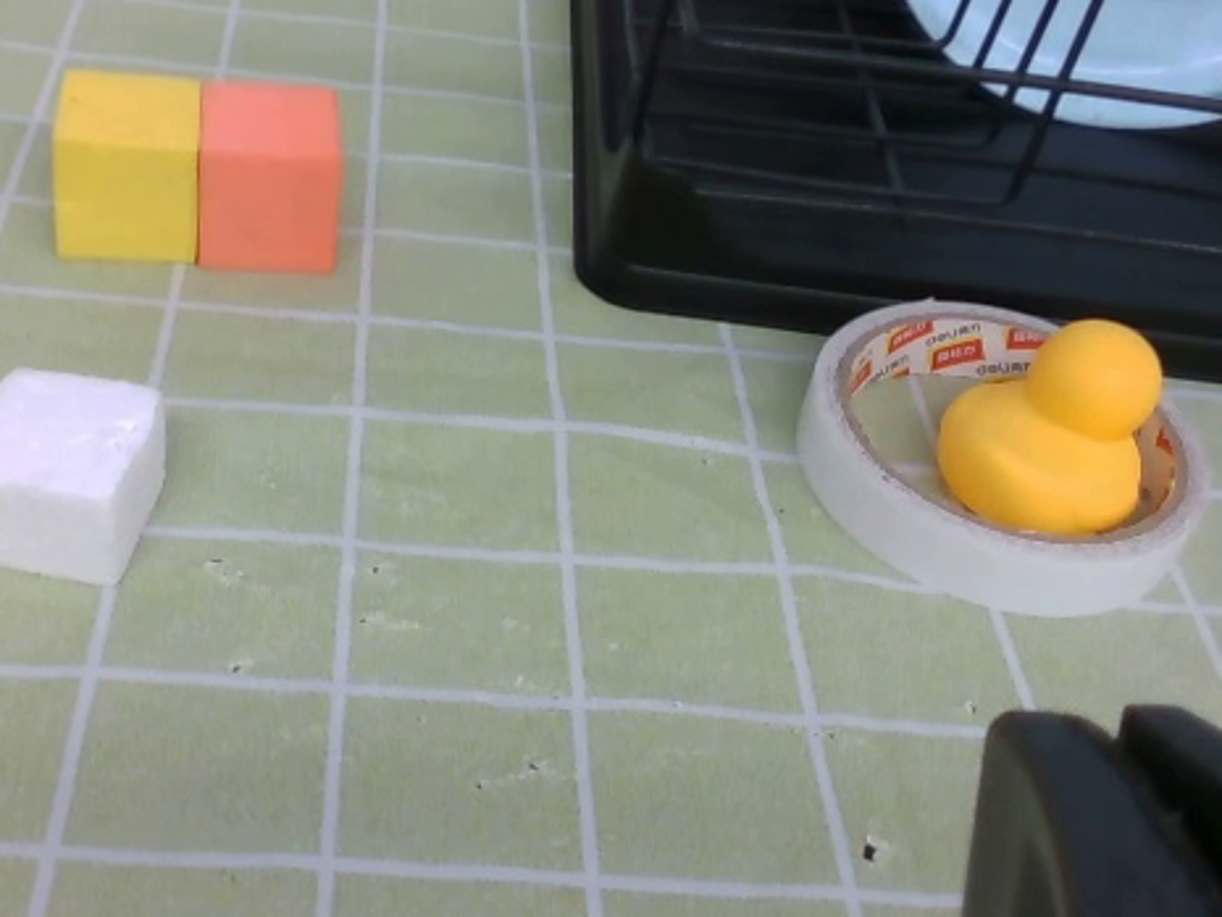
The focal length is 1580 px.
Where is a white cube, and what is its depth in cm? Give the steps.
Position in the image: (61, 474)
Edge pixels: (39, 574), (77, 376)
Size in pixels = √((77 - 39)² + (574 - 376)²) = 202 px
Actual size ≈ 4.5 cm
Distance = focal length × actual size / size in pixels = 1580 × 4.5 / 202 = 35.2 cm
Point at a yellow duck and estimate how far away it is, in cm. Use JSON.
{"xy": [1047, 432], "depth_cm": 38.8}
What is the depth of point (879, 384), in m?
0.440
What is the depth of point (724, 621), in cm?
36.4
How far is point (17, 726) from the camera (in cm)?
31.7
